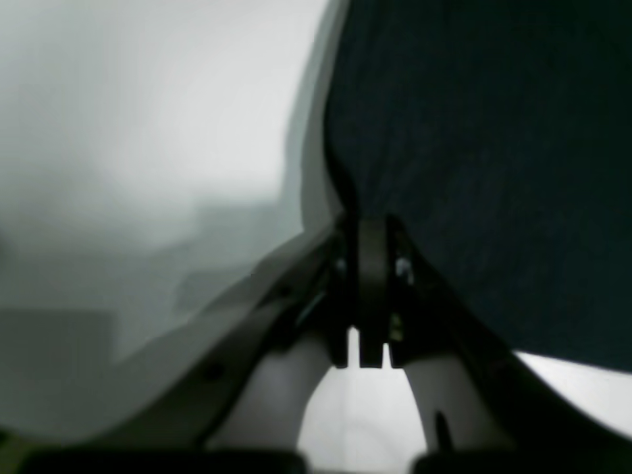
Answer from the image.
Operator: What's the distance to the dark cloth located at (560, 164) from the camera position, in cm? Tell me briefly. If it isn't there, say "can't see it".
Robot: 14.5 centimeters or so.
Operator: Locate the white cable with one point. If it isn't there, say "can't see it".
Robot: can't see it
